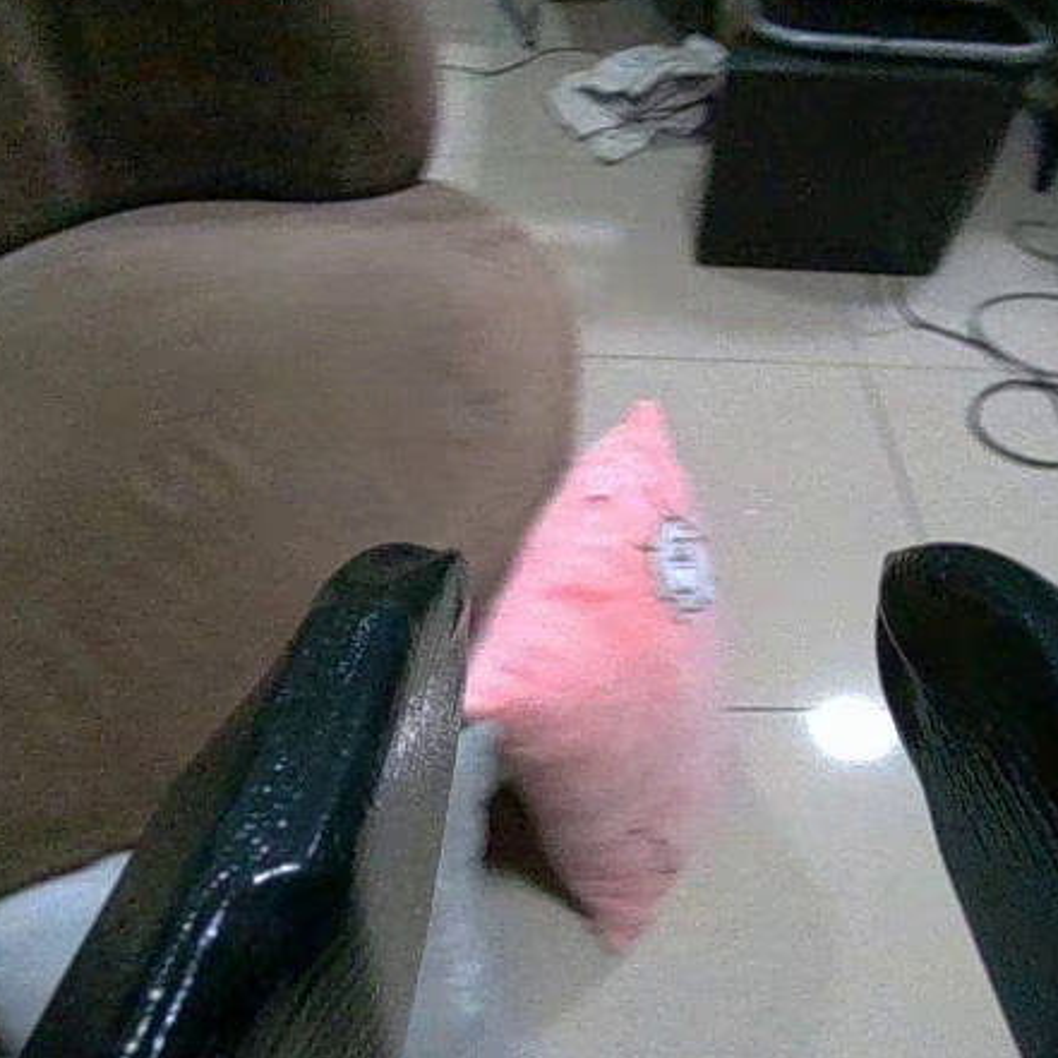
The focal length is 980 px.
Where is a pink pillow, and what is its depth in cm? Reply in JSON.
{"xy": [596, 653], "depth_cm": 60.7}
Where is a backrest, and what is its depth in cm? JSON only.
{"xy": [37, 82], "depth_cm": 76.7}
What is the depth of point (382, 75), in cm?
83.0
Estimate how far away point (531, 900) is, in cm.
80.4
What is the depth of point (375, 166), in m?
0.88
